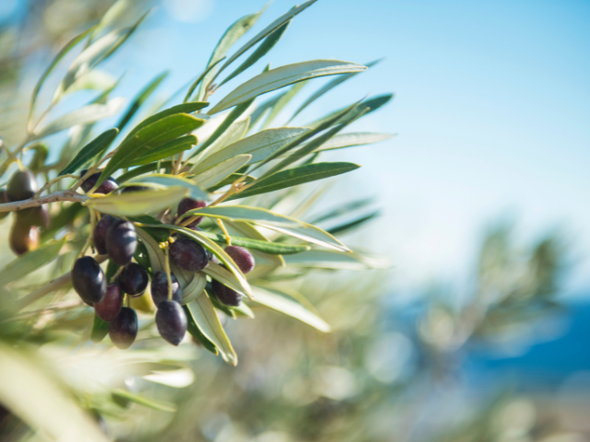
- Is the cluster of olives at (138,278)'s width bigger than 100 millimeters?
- No
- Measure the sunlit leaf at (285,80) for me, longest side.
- About 71 millimeters
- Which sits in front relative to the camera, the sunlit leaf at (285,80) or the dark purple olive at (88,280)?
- The dark purple olive
